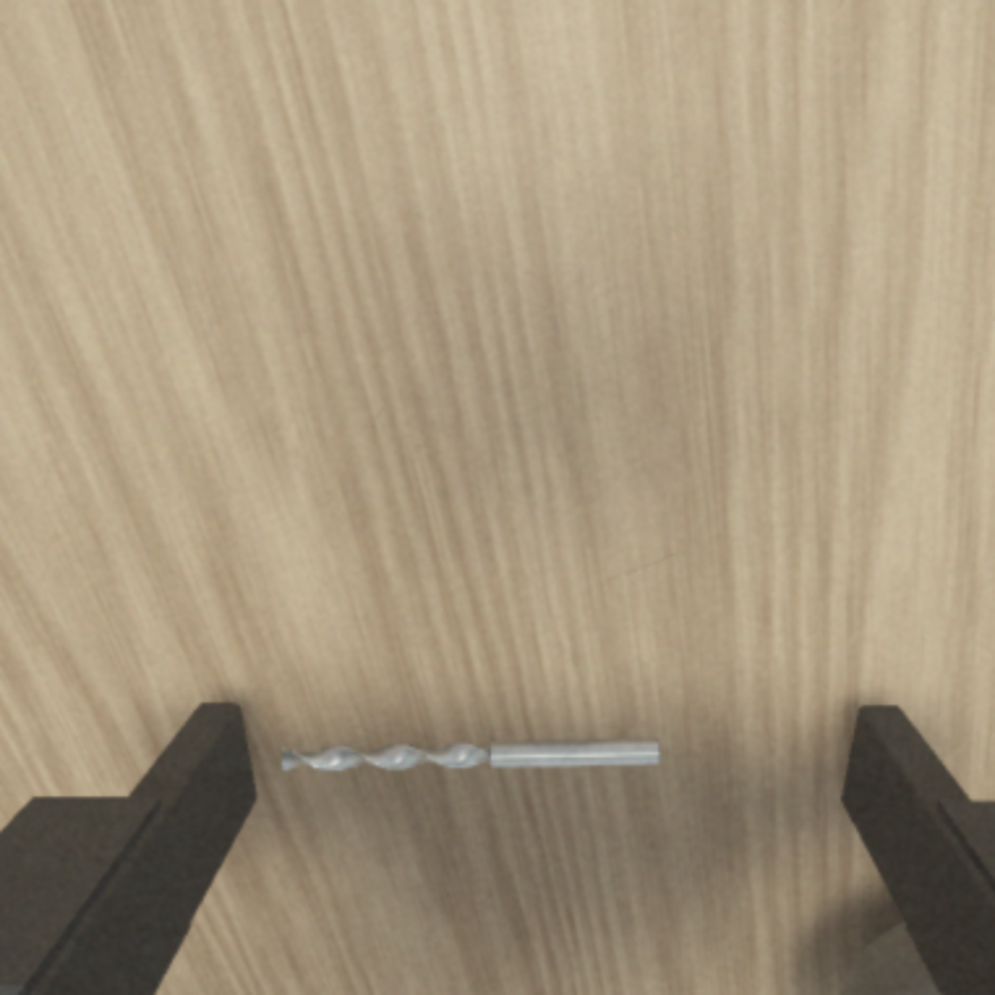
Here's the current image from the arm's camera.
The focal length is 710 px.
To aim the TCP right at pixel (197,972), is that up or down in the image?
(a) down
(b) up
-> a
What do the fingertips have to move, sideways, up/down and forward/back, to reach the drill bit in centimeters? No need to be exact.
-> 1cm to the left / 0cm down / 0cm forward.
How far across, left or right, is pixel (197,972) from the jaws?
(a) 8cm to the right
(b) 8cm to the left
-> b
